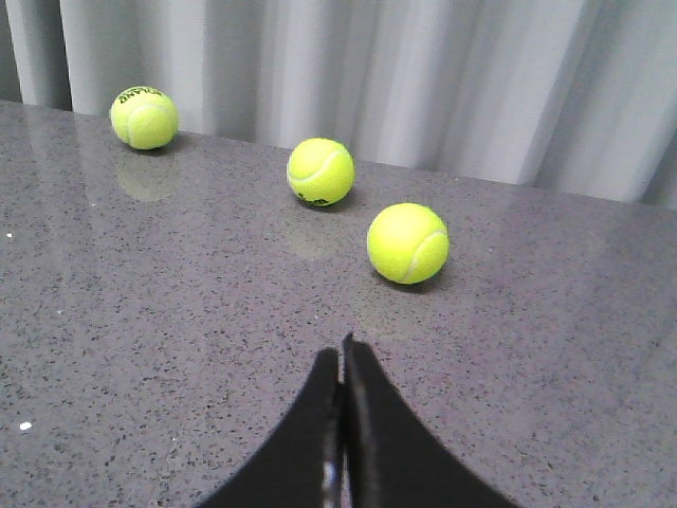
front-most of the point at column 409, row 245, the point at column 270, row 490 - The point at column 270, row 490
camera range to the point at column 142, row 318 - 36.1 centimeters
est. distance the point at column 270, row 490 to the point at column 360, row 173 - 56.3 centimeters
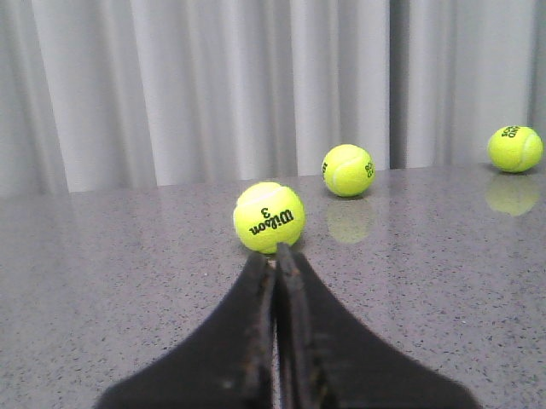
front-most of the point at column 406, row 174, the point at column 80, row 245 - The point at column 80, row 245
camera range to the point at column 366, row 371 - 6.4 centimeters
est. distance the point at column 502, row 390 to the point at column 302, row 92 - 49.2 centimeters
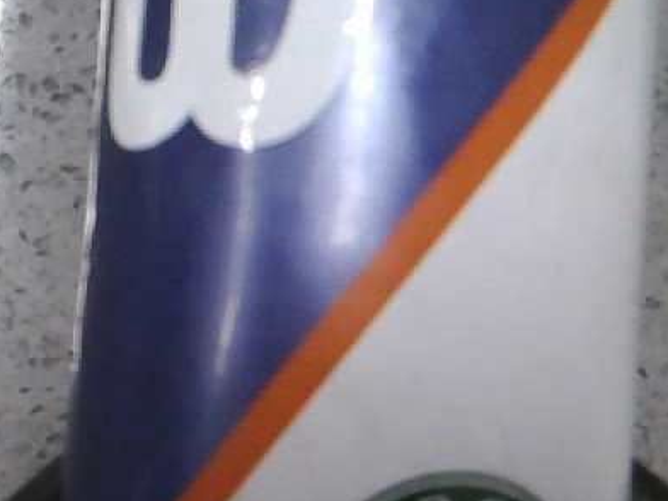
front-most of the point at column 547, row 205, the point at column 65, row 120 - The point at column 547, row 205
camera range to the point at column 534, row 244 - 8.2 centimeters
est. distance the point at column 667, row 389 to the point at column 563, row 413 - 9.9 centimeters
